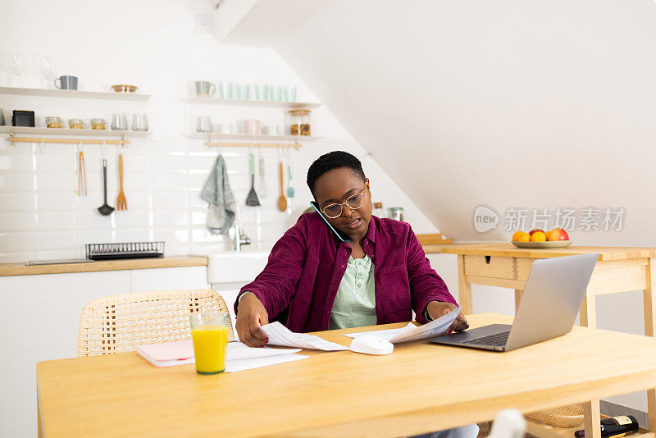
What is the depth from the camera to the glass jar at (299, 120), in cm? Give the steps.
Edge pixels: (299, 108), (299, 136)
Physical size across the line of sight ≈ 17.9 cm
Size in the image = 136 - 108 = 28 px
Focal length ≈ 600 px
Depth = focal length · physical size / size in the image = 600 · 17.9 / 28 = 383.6 cm
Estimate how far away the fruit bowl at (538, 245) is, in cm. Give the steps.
Edge pixels: (513, 245), (571, 244)
Physical size across the line of sight ≈ 26.0 cm
Size in the image = √((571 - 513)² + (245 - 244)²) = 58 px
Depth = focal length · physical size / size in the image = 600 · 26.0 / 58 = 269.0 cm
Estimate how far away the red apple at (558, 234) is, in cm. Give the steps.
Edge pixels: (546, 235), (568, 234)
Physical size across the line of sight ≈ 9.9 cm
Size in the image = √((568 - 546)² + (235 - 234)²) = 22 px
Depth = focal length · physical size / size in the image = 600 · 9.9 / 22 = 270.0 cm
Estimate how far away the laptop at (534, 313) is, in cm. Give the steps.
Edge pixels: (430, 340), (597, 254)
Physical size across the line of sight ≈ 37.7 cm
Size in the image = √((597 - 430)² + (340 - 254)²) = 188 px
Depth = focal length · physical size / size in the image = 600 · 37.7 / 188 = 120.3 cm
